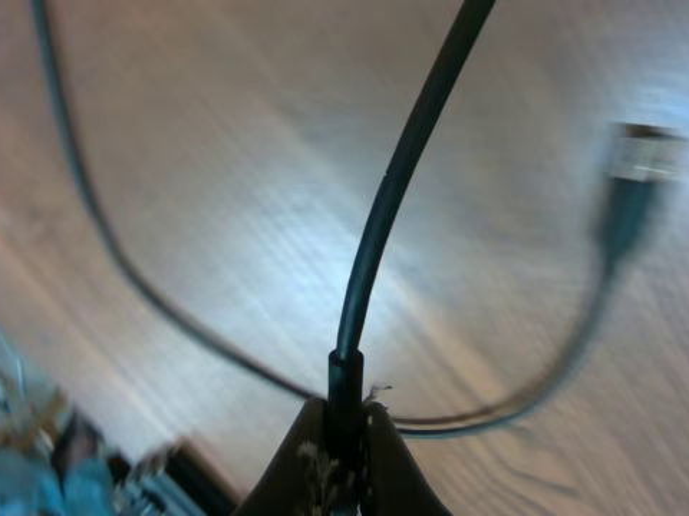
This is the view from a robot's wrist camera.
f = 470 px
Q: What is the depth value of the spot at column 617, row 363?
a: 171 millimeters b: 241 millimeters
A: a
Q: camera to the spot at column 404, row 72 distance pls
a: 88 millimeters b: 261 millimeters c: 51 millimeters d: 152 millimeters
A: d
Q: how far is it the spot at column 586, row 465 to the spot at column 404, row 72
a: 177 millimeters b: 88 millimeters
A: a
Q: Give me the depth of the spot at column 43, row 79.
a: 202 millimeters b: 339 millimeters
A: a
